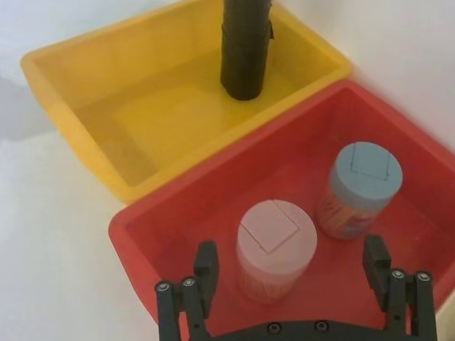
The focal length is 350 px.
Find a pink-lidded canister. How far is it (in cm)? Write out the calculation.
Pixel: (275, 231)
Edges: (237, 251), (314, 251)
Apparent size = 314 - 237 = 77 px
Real size ~ 4.6 cm
Depth = focal length * real size / apparent size = 350 * 4.6 / 77 = 20.9 cm
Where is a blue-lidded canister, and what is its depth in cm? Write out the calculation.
Pixel: (366, 174)
Edges: (329, 179), (386, 205)
Apparent size = sqrt((386 - 329)**2 + (205 - 179)**2) = 63 px
Real size ~ 4.4 cm
Depth = focal length * real size / apparent size = 350 * 4.4 / 63 = 24.4 cm
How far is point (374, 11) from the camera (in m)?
0.290
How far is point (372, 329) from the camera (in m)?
0.111
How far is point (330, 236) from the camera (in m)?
0.300
